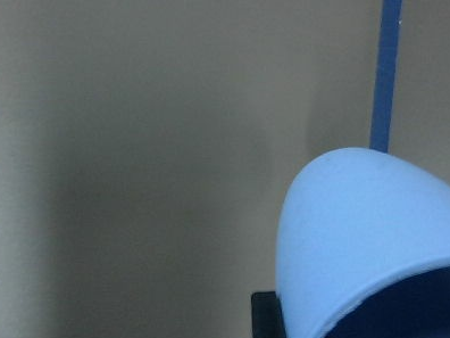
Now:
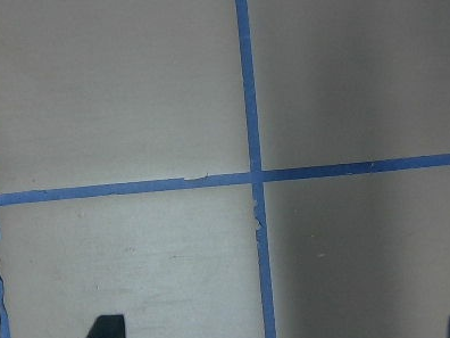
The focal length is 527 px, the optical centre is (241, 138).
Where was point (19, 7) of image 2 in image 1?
out of view
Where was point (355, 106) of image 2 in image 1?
[65, 284]
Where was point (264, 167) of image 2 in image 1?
out of view
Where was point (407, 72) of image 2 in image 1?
[164, 235]
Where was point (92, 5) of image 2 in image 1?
out of view
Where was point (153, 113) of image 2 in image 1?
out of view
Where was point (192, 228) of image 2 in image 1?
out of view
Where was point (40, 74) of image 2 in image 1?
out of view
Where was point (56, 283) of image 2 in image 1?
out of view
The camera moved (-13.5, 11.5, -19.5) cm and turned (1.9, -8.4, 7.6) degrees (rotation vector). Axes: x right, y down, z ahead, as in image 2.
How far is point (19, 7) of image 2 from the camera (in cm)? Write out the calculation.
Same point in image 1: out of view, so can't triangulate
Depth by eye ≈ 46.2 cm
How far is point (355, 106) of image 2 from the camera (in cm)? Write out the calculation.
Same point in image 1: (65, 284)
Lens distortion: small
With the camera's turn undone = (65, 284) rotated by (-1.9, 8.4, -7.6) degrees = (167, 314)
Shift in y = 314 - 106 = 208 px
Pixels from centre = 314 - 138 = 176 px
Depth = (focal length · move down - pixels from centre · move ahead) / shift = (527 · 11.5 - 176 · (-19.5)) / 208 = (6060.5 - (-3432)) / 208 = 9492.5 / 208 = 45.6 cm
